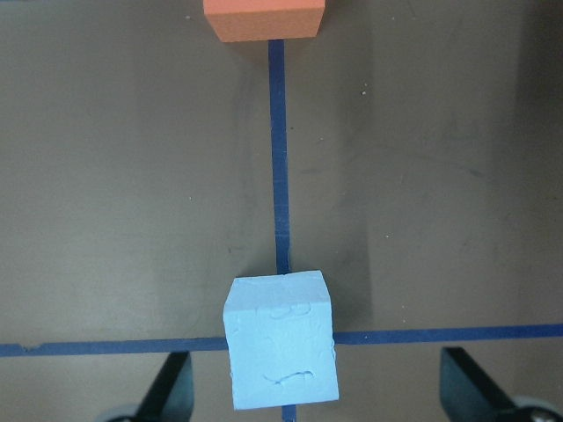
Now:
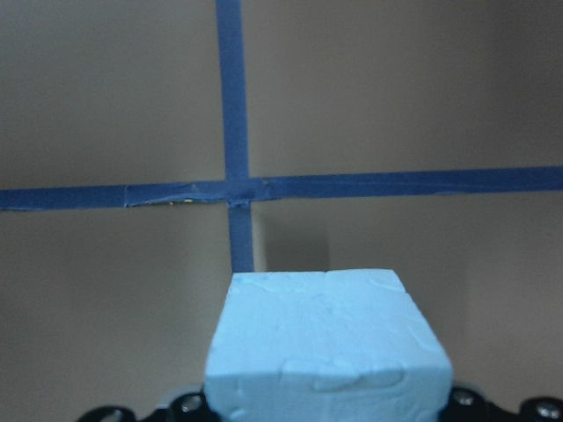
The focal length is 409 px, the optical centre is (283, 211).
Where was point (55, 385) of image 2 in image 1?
out of view
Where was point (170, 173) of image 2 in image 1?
out of view
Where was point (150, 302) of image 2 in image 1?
out of view
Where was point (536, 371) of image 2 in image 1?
[97, 126]
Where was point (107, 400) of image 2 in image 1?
out of view
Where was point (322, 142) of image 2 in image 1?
out of view
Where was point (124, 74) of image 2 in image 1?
out of view
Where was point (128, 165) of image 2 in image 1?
out of view
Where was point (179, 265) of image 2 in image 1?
out of view
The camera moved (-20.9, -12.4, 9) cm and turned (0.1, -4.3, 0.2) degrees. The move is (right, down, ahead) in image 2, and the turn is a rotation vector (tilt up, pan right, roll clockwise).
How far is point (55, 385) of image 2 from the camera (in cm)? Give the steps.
Same point in image 1: out of view, so can't triangulate
Depth: about 19.6 cm
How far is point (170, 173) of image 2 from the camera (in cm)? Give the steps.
Same point in image 1: out of view, so can't triangulate
Depth: about 17.5 cm
